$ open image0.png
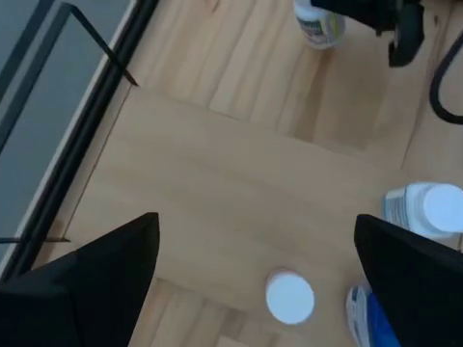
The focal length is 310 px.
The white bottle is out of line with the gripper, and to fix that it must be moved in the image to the left.
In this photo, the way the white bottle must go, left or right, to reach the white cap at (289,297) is left.
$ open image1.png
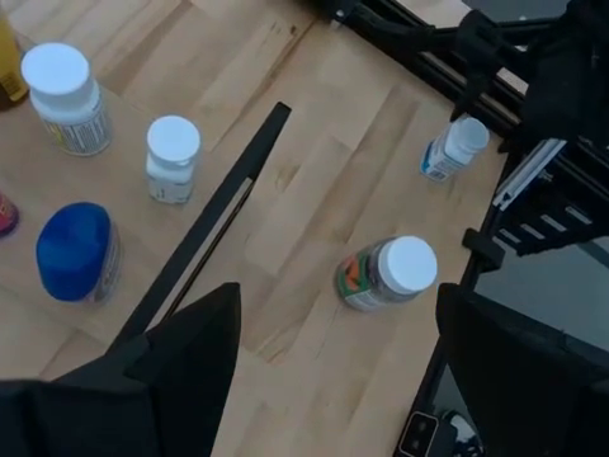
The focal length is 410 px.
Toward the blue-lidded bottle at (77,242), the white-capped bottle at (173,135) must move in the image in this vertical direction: down.
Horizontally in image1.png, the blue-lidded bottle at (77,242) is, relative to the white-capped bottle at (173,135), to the left.
